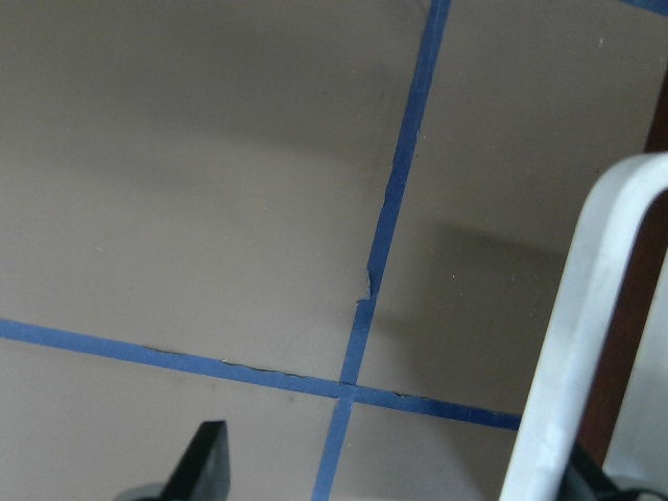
### In this picture, how far from the camera is the spot at (288,368)? Roughly is fine.
Approximately 11 inches.

### Where along the depth axis is the spot at (543,449), counting from the camera? Roughly is fine.
Approximately 5 inches.

### Is the separation between the spot at (187,24) and the camera under 20 inches? (yes/no)
Yes.

### How far away from the viewer does the spot at (284,287) sit? Roughly is fine.
Approximately 10 inches.

